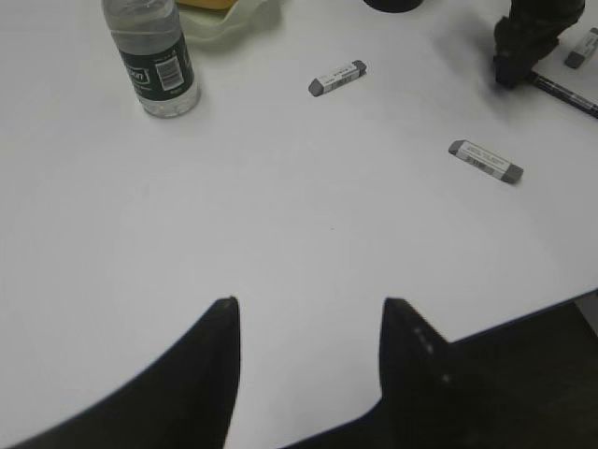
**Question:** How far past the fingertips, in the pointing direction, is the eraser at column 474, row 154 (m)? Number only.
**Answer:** 0.306

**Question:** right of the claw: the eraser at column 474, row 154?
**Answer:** Yes

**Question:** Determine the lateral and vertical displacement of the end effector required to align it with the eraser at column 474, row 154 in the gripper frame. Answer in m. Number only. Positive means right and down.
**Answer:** (0.153, 0.032)

